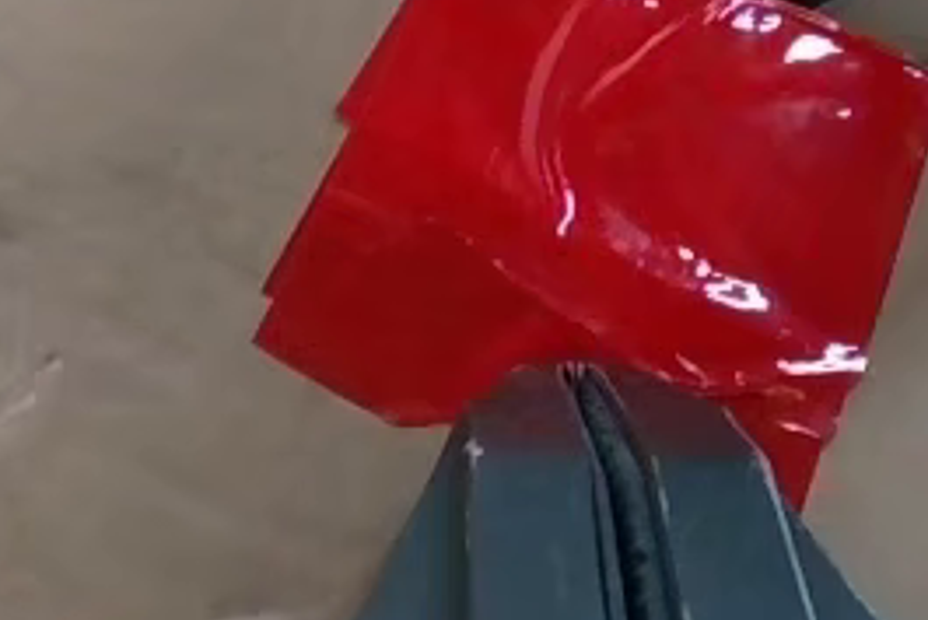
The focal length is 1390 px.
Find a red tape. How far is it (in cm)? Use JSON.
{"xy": [611, 194], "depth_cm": 11.4}
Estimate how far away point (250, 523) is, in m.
0.097
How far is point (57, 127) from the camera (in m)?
0.108
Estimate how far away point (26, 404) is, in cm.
9.7
